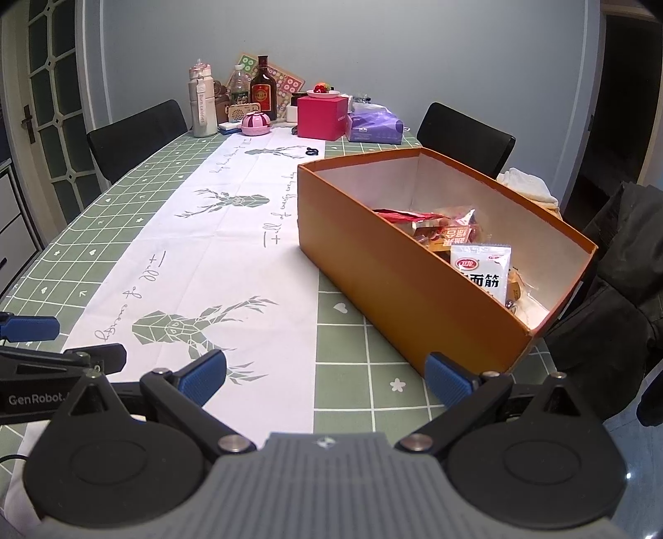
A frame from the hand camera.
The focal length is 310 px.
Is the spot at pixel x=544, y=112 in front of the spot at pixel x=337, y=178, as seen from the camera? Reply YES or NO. NO
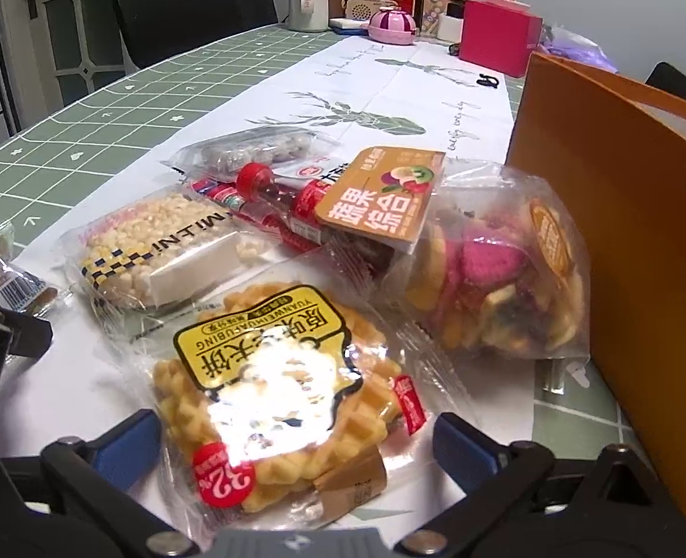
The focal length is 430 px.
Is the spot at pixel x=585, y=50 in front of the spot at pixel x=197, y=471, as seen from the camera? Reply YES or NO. NO
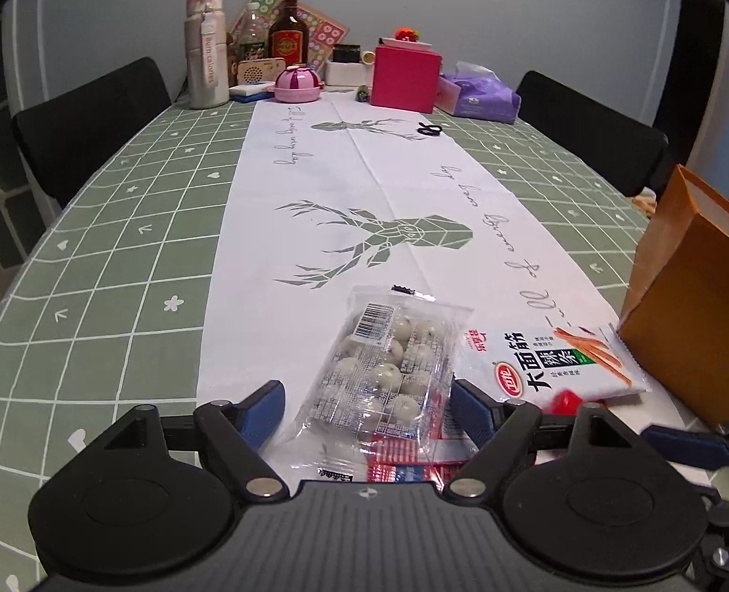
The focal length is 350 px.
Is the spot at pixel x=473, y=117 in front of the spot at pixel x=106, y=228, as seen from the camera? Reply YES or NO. NO
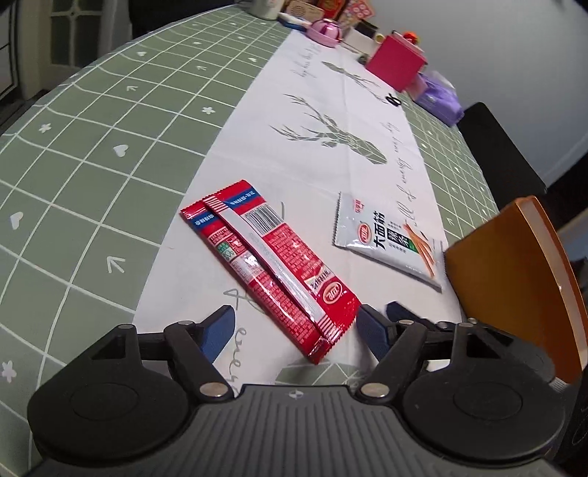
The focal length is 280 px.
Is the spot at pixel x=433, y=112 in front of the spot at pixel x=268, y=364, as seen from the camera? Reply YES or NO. NO
